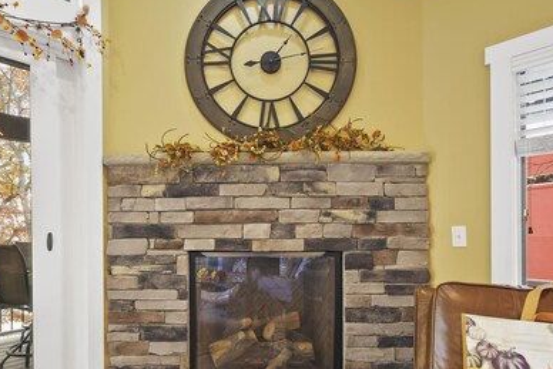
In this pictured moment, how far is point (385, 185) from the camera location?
1933mm

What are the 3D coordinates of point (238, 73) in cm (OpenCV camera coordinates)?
(-22, -62, 207)

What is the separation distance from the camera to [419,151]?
202 centimetres

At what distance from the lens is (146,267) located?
181cm

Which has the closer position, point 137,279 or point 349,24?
point 137,279

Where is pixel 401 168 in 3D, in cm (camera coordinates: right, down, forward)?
(67, -7, 195)

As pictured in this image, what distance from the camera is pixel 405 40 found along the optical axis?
217cm

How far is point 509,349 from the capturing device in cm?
104

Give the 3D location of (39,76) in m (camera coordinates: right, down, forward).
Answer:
(-1.20, -0.54, 1.76)

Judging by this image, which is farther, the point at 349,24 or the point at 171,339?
the point at 349,24

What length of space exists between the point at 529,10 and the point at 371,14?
2.47ft

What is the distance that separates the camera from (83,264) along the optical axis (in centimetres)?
176

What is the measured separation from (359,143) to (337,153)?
0.61 ft

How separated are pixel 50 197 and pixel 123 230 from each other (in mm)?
390

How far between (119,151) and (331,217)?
3.99ft

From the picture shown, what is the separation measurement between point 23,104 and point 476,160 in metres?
2.35

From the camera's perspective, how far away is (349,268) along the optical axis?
1.88 m

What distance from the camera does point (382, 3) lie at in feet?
7.14

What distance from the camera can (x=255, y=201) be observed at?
1.87 meters

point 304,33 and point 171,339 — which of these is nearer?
point 171,339

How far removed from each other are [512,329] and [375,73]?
1.52 metres
